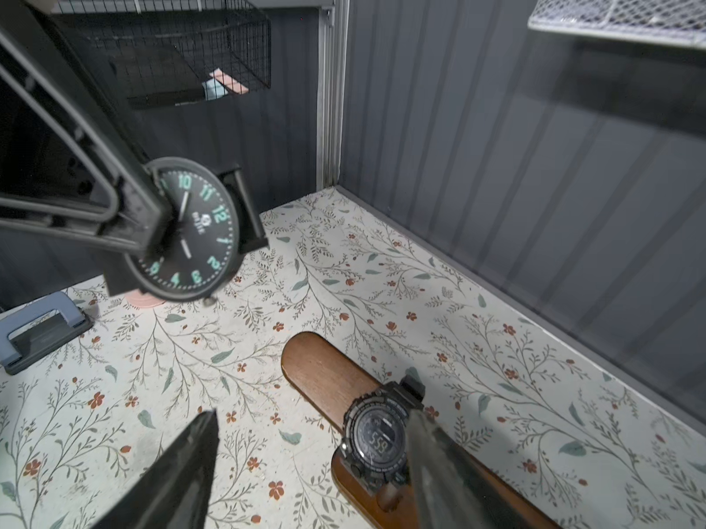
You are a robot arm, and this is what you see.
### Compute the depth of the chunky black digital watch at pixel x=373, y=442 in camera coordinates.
20.7 cm

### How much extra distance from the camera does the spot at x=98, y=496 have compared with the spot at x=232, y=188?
19.7 cm

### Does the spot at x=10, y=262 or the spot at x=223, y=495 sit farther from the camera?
The spot at x=10, y=262

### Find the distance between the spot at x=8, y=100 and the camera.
7.4 cm

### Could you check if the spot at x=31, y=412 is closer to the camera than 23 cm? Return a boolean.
False

